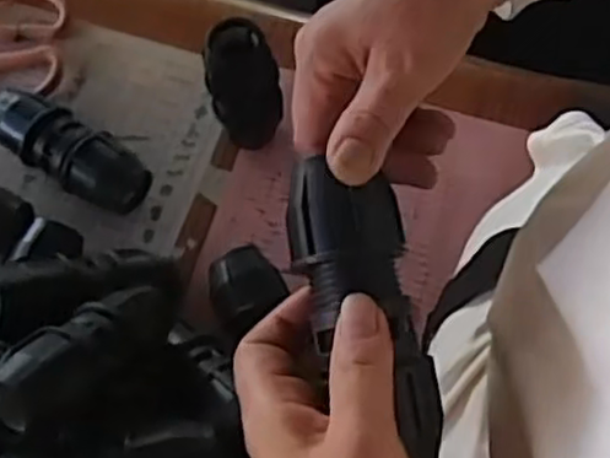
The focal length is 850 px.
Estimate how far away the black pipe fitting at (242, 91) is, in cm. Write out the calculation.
Endpoints: (227, 18), (260, 149)
Physical span ≈ 9.0 cm
Span in the image = √((260 − 227)² + (149 − 18)²) = 135 px
Depth = focal length × physical span / span in the image = 850 × 9.0 / 135 = 56.7 cm
